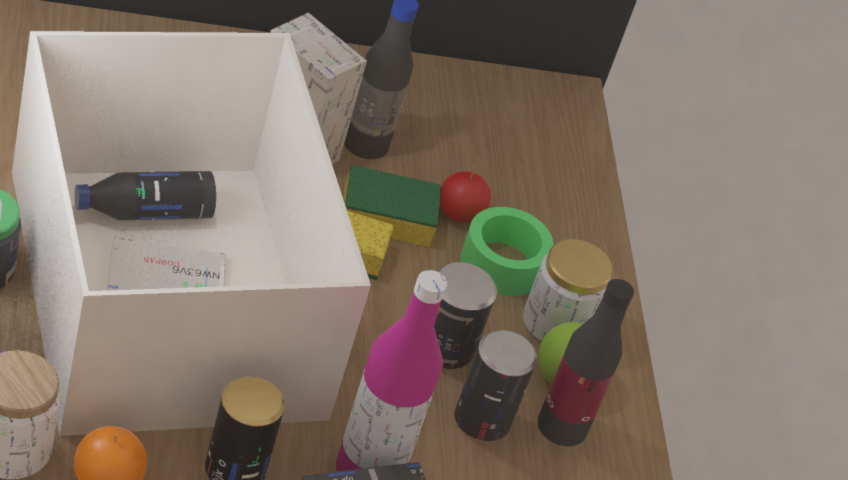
Between the bottle seen at <151, 195> and the spot at <561, 84>, the distance is 2 feet.
Between the spot at <674, 105> and the sponge seen at <395, 202>, the distance is 5 feet.
Between the spot at <712, 366> and the jar seen at <567, 286>, the distance is 4 feet.
